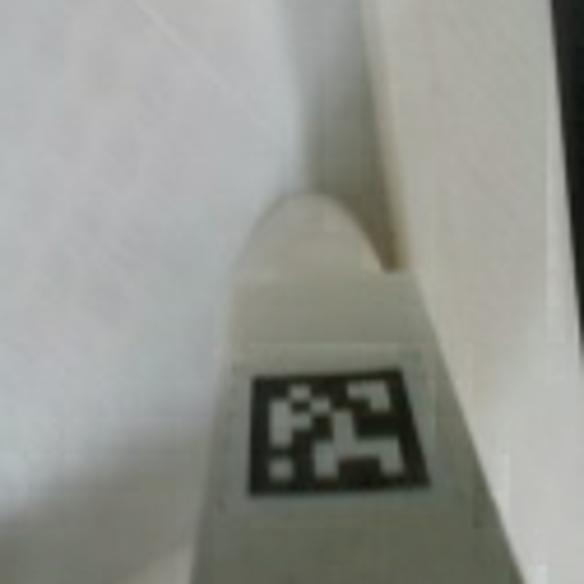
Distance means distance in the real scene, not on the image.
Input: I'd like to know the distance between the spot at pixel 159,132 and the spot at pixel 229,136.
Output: ~14 millimetres
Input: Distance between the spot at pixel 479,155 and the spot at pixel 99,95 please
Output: About 73 millimetres.
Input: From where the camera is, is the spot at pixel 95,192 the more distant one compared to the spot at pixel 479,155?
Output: yes
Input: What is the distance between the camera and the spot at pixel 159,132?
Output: 146 millimetres from the camera.
